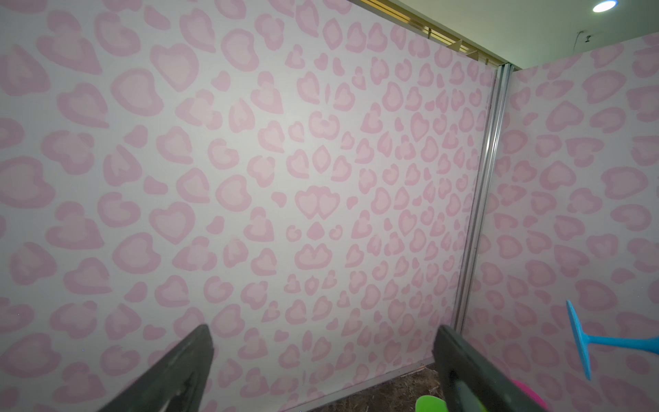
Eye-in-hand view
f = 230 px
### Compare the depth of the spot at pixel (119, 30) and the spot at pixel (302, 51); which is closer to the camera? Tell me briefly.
Going with the spot at pixel (119, 30).

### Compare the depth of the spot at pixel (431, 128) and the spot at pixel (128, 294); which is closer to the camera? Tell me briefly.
Going with the spot at pixel (128, 294).

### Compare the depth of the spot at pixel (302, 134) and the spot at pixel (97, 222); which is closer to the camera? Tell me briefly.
Going with the spot at pixel (97, 222).

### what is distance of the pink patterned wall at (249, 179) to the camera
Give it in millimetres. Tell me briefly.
About 490 millimeters.

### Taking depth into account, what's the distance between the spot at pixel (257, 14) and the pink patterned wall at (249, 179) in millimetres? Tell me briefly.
Roughly 304 millimeters.

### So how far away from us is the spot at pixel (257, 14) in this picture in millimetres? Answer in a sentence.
I'd say 454 millimeters.

